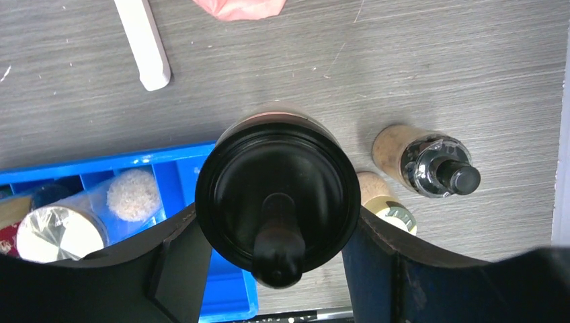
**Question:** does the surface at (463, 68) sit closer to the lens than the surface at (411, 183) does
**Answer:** nope

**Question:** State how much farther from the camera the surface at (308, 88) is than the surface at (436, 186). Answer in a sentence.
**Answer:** Relative to the surface at (436, 186), the surface at (308, 88) is further back by 9.4 centimeters.

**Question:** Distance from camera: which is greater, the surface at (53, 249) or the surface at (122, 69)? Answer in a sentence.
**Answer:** Checking the surface at (53, 249) against the surface at (122, 69), the farther from the camera turns out to be the surface at (122, 69).

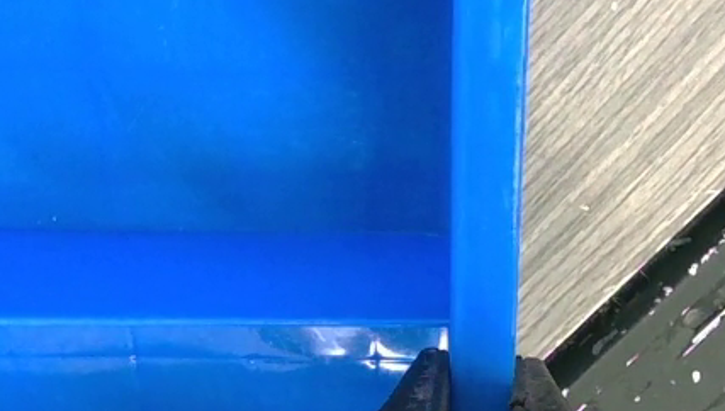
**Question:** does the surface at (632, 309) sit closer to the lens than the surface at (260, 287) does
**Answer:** nope

